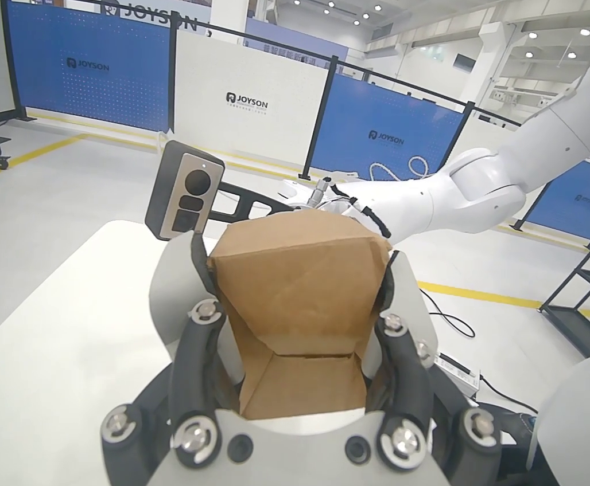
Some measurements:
| camera range to the spot at pixel <139, 339> (metres) | 0.38 |
| distance the carton at pixel <300, 279> to the spot at pixel <566, 10> (metres) | 6.33 |
| distance from the spot at pixel <509, 174> to the spot at pixel <379, 162> (metres) | 2.75 |
